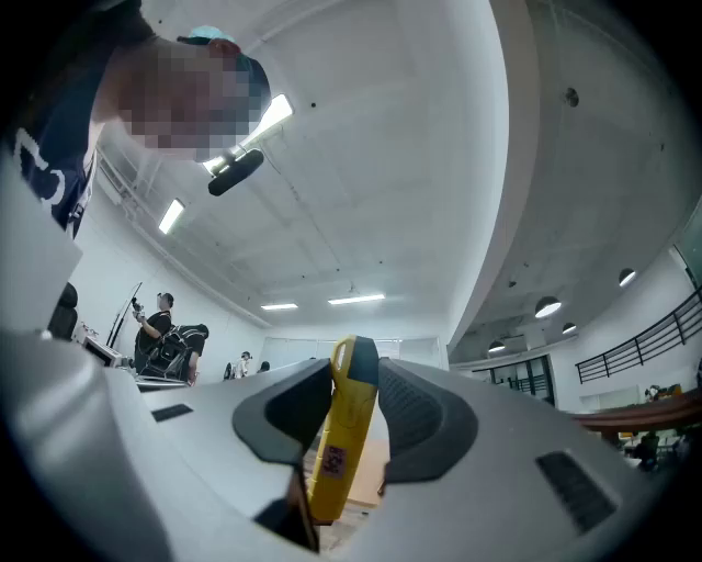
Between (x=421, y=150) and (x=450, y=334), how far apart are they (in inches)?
129.77

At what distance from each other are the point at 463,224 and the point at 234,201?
4032mm

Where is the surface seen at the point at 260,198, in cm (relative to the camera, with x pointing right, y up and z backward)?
(-179.1, 157.4, -278.6)

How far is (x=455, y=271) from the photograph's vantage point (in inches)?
90.45

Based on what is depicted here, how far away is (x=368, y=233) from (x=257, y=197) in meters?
2.304

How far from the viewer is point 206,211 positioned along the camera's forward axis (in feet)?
9.847

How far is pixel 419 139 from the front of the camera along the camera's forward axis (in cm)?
182.2

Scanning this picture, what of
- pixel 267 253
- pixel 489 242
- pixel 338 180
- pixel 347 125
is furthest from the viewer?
pixel 267 253

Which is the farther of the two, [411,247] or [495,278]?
[411,247]

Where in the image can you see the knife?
[342, 440]

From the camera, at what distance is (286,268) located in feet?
14.277

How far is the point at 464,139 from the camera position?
1.013 meters

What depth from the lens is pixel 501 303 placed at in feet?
12.688

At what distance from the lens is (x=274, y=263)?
4.262m

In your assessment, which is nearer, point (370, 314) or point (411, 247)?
point (411, 247)

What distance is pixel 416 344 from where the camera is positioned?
3.667m

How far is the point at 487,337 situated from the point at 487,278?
17.845 ft

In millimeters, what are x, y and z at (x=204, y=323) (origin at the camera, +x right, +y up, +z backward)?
(-4281, -1264, -3766)
